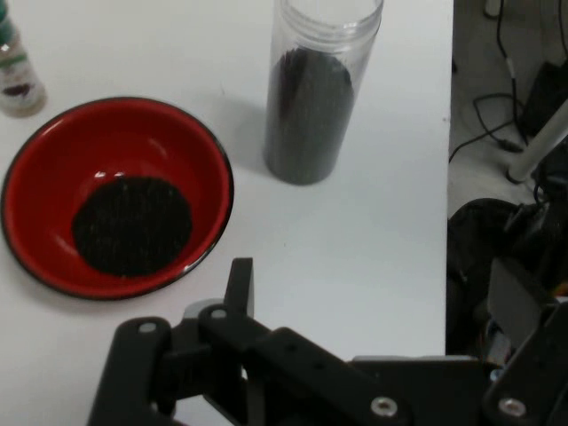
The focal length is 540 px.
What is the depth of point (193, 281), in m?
0.403
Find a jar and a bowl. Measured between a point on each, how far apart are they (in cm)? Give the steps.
Jar: pixel (305, 115), depth: about 36.0 cm
Bowl: pixel (53, 160), depth: about 39.3 cm
Offset across the image: about 18.4 cm
Depth offset = 39.3 - 36.0 = 3.3 cm
Distance = sqrt(offset across the image^2 + depth offset^2) = sqrt(18.4^2 + 3.3^2) = 18.7 cm
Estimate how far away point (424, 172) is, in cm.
45.9
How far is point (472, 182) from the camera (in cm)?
109.5
